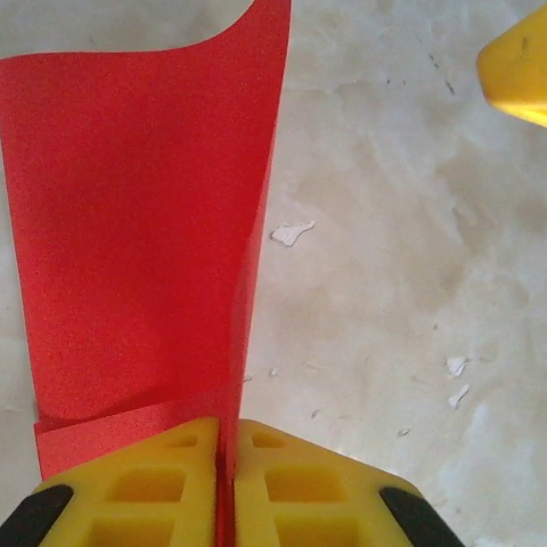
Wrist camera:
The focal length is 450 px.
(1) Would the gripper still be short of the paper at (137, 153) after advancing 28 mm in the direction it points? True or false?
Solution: True
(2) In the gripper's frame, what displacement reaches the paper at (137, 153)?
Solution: 26 mm left, 48 mm up, 61 mm forward
